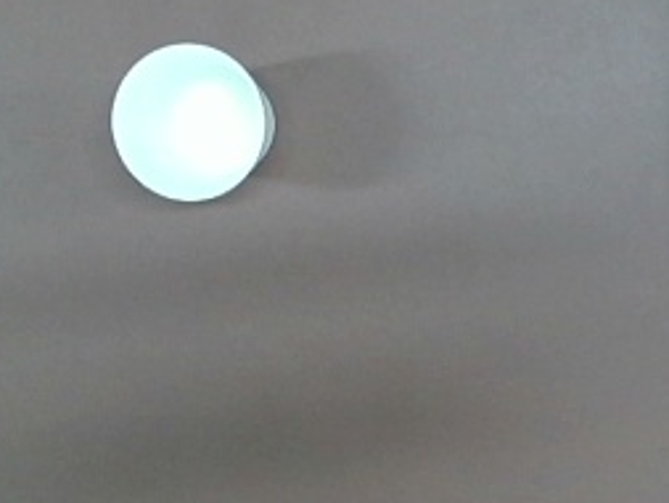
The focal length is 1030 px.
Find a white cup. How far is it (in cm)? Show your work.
Location: (191, 117)
Edge pixels: (133, 67), (245, 179)
Size in the image = sqrt((245 - 133)**2 + (179 - 67)**2) = 158 px
True size ~ 7.7 cm
Distance from the camera = focal length * true size / size in the image = 1030 * 7.7 / 158 = 50.2 cm
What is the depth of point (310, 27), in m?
0.57
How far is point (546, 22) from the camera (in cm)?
56.8
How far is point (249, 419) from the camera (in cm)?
59.6
